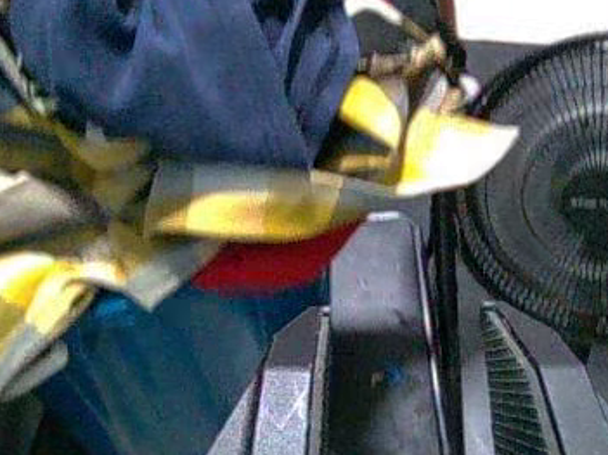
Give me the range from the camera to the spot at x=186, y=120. 28.6 centimetres
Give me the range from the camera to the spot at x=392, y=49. 35.7 centimetres
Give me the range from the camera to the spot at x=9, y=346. 34.8 centimetres
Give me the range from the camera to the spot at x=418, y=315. 71.5 centimetres
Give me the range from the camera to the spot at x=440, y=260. 68.5 centimetres
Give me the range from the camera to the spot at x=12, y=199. 36.1 centimetres
